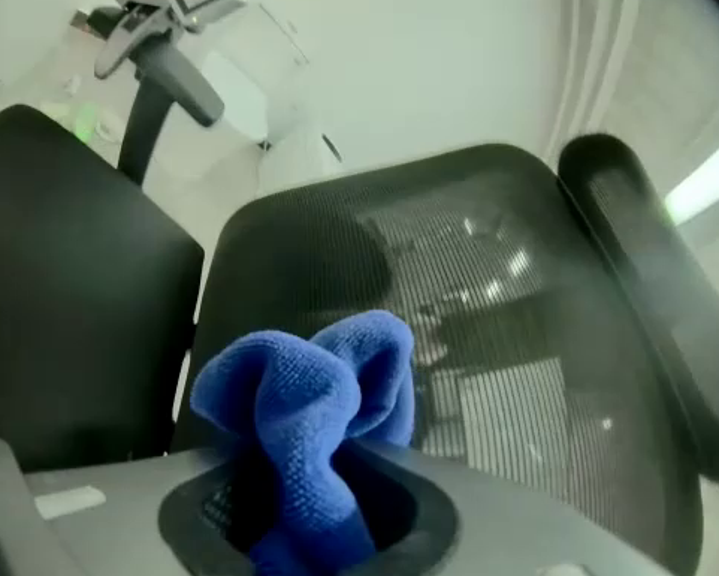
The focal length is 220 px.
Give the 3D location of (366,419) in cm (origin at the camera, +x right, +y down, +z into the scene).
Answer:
(0.4, 5.0, 7.9)

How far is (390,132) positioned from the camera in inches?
70.28

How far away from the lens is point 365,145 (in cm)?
186.6

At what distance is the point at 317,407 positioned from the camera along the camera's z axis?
0.06m

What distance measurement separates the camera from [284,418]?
61 millimetres

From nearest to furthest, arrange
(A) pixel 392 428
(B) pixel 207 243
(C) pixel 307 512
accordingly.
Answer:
(C) pixel 307 512 < (A) pixel 392 428 < (B) pixel 207 243

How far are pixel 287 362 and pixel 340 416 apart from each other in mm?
24

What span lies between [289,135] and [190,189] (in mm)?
799

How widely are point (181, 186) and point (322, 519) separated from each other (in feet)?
4.03

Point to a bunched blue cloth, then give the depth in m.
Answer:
(307, 389), 0.064 m

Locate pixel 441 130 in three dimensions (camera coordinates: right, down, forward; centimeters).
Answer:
(76.1, -139.6, 184.6)

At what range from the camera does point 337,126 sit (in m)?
1.63

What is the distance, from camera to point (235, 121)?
641 mm

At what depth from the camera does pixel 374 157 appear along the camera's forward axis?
2020 millimetres

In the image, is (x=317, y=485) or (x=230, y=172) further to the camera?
(x=230, y=172)

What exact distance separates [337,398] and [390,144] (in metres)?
2.28

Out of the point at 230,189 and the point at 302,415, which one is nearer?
the point at 302,415

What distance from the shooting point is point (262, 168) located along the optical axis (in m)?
1.41
